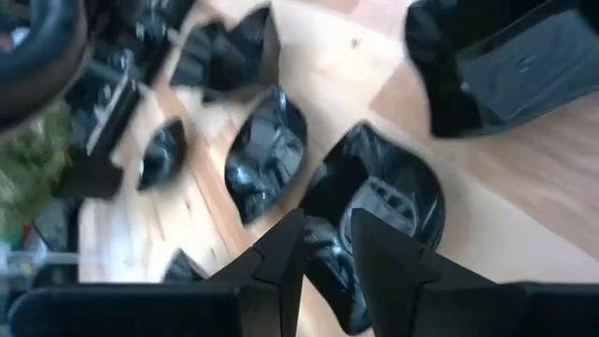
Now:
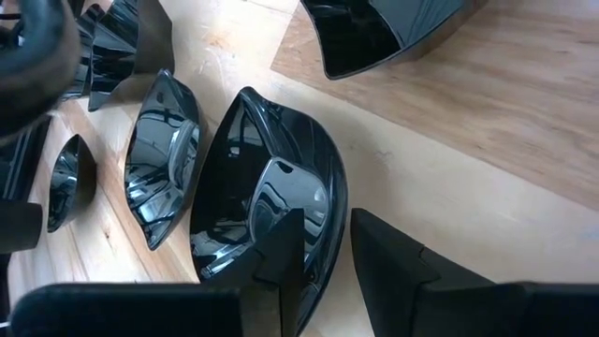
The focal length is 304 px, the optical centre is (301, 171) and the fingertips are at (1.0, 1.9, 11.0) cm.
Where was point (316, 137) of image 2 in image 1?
[420, 173]
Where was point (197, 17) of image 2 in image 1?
[307, 47]
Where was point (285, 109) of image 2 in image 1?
[392, 146]
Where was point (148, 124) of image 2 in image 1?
[260, 128]
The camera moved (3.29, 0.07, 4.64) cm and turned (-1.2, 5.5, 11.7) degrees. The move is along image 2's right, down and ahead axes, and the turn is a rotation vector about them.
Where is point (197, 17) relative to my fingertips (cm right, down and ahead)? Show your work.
Match in image 1: (307, 47)
Lens distortion: small
Corrected for the turn = (307, 47) rotated by (1.2, -5.5, -11.7) degrees = (252, 43)
Shift in x = 252 − 197 = 55 px
Pixels from centre = 252 − 301 = -49 px
Depth = (focal length × move right − pixels from centre × move ahead) ÷ shift = (304 × 3.29 − (-49) × 4.64) ÷ 55 = (1000.16 − (-227.36)) ÷ 55 = 1227.52 ÷ 55 = 22.3 cm
Right of the camera ≈ -7.7 cm
Down from the camera ≈ -11.4 cm
From the fingertips = (right, down, depth) − fingertips = (-7.7, -11.4, 22.3) − (1.0, 1.9, 11.0) = (-8.7, -13.3, 11.3) cm
Between the fingers? no
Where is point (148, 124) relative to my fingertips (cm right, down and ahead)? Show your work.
Match in image 1: (260, 128)
Lens distortion: small
Corrected for the turn = (260, 128) rotated by (1.2, -5.5, -11.7) degrees = (221, 133)
Shift in x = 221 − 148 = 73 px
Pixels from centre = 221 − 301 = -80 px
Depth = (focal length × move right − pixels from centre × move ahead) ÷ shift = (304 × 3.29 − (-80) × 4.64) ÷ 73 = (1000.16 − (-371.2)) ÷ 73 = 1371.36 ÷ 73 = 18.8 cm
Right of the camera = (x − centre x) × depth ÷ focal length = (148 − 301) × 18.8 ÷ 304 = -9.5 cm
Down from the camera = (y − centre y) × depth ÷ focal length = (124 − 171) × 18.8 ÷ 304 = -2.9 cm
From the fingertips = (right, down, depth) − fingertips = (-9.5, -2.9, 18.8) − (1.0, 1.9, 11.0) = (-10.5, -4.8, 7.8) cm
Between the fingers? no
